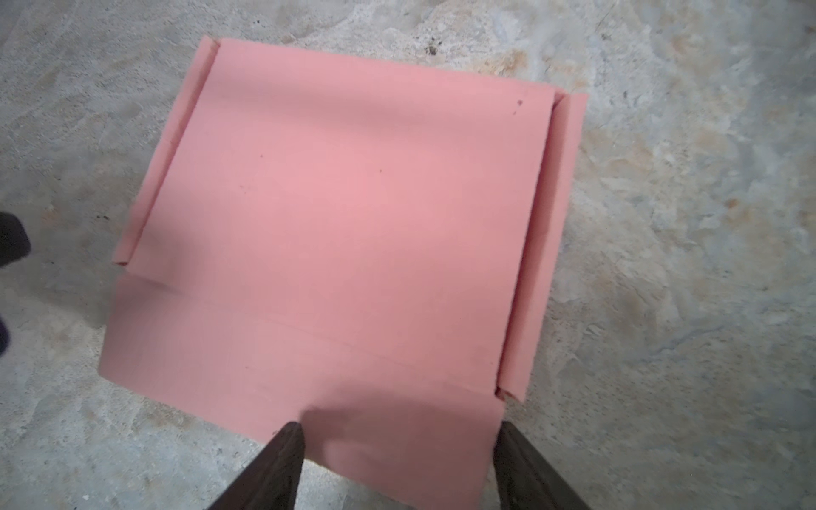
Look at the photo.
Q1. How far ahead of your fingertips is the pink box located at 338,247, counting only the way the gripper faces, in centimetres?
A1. That'd be 3.4 cm.

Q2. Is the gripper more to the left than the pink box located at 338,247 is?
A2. Nope.

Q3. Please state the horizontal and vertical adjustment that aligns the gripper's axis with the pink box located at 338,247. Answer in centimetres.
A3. Move the gripper 1.8 cm to the left and 5.0 cm up.

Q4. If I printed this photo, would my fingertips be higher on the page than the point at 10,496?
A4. Yep.

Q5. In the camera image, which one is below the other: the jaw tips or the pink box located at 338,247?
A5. The jaw tips appear below the pink box located at 338,247 in the camera image.

